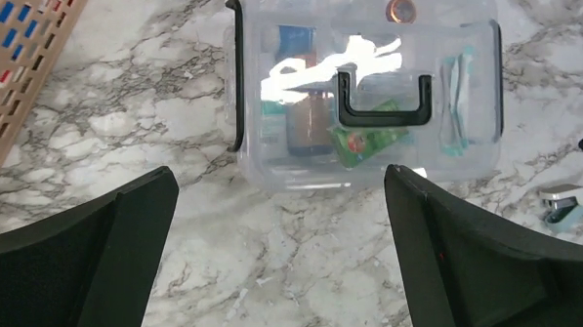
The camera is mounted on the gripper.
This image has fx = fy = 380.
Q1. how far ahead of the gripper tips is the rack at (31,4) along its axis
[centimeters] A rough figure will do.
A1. 16

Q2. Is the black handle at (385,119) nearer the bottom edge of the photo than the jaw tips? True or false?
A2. False.

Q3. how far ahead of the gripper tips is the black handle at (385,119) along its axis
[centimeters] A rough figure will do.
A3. 11

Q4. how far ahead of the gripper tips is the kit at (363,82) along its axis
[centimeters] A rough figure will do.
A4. 13

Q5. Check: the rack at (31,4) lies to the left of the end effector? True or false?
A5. True.

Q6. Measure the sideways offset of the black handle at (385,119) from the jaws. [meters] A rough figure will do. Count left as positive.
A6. -0.07

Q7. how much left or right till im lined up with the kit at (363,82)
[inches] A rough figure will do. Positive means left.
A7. -2

